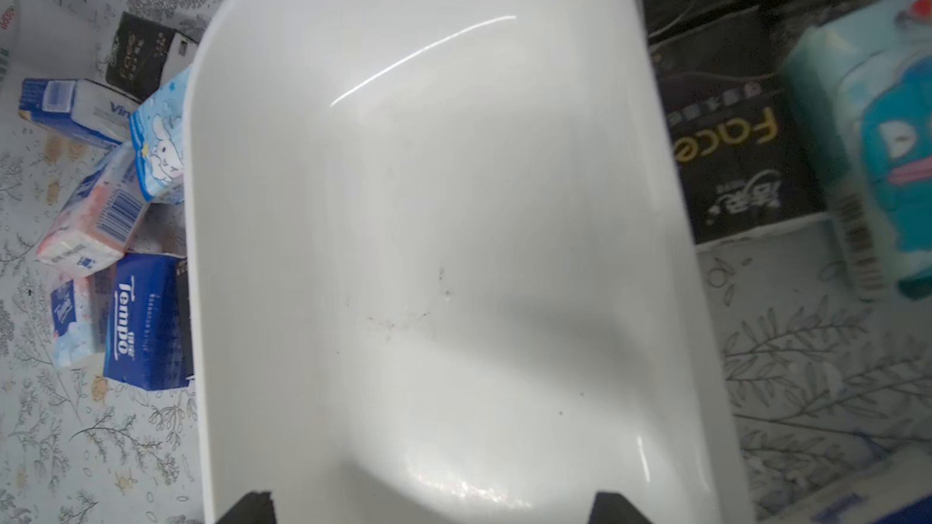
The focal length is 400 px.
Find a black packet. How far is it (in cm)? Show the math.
Location: (751, 190)
Edge pixels: (707, 25), (762, 235)
Span in the image = √((762 - 707)² + (235 - 25)²) = 217 px
True span ≈ 6.3 cm
Distance = focal length · true span / span in the image = 400 · 6.3 / 217 = 11.6 cm
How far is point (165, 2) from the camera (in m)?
0.289
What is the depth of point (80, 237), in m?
0.220
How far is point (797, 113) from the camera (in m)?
0.120
